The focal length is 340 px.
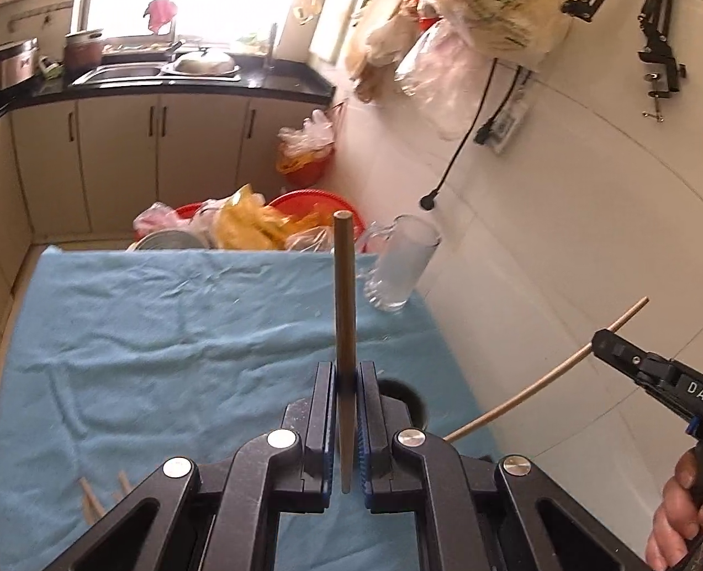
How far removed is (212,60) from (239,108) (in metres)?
0.295

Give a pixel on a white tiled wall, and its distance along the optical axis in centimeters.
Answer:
[597,225], 41.1 centimeters

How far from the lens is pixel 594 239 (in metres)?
0.418

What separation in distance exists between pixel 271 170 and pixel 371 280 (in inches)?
42.29

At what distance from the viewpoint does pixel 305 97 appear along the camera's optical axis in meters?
1.240

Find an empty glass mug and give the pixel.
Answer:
(405, 262)

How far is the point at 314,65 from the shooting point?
1.449m

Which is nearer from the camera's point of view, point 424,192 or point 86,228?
point 424,192

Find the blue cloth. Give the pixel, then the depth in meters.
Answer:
[155,335], 0.409 meters

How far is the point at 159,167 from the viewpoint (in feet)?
4.007

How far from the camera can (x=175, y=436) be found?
32.8 centimetres

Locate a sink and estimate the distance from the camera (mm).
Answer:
[154, 71], 1074 mm

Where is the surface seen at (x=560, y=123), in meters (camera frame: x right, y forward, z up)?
(0.350, 0.439, 0.269)

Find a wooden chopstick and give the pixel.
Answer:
(342,290)

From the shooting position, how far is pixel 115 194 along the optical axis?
1216 millimetres

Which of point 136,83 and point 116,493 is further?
point 136,83

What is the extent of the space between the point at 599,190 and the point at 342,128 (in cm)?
99.8

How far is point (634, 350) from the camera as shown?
16.2 cm

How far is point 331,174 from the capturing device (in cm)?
130.0

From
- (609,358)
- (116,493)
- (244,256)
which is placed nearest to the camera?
(609,358)

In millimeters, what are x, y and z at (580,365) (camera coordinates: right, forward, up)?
(366, 441, -128)

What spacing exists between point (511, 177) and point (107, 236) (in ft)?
5.512
